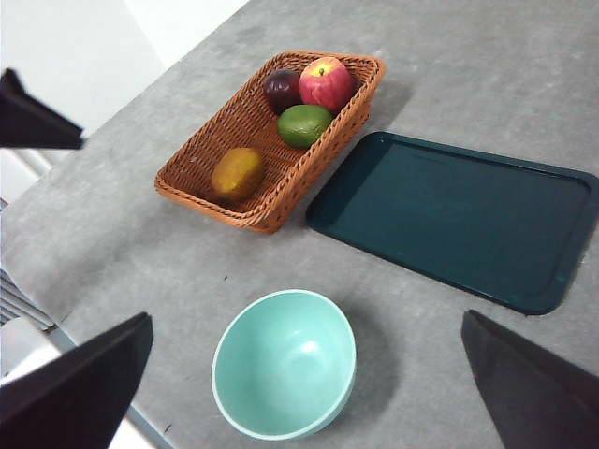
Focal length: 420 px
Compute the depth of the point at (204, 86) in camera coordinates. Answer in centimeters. 76.9 cm, roughly.
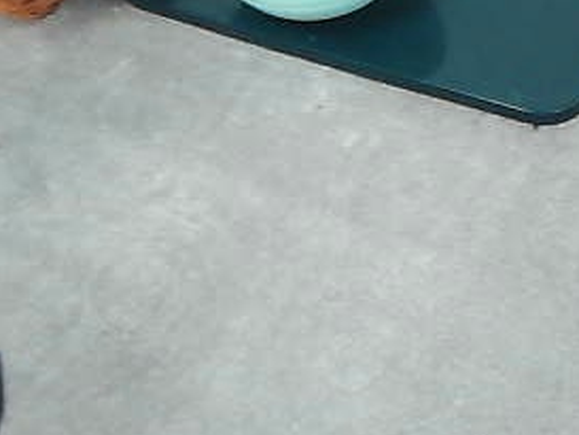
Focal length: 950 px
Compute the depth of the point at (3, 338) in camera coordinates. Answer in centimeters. 42.5 cm, roughly.
